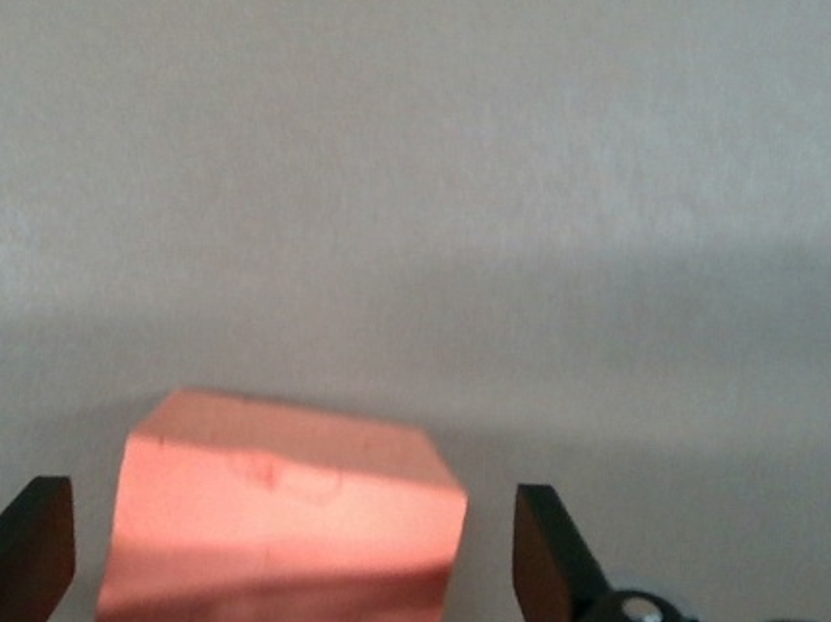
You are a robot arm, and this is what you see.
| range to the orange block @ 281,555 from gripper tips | 4.0 cm. |
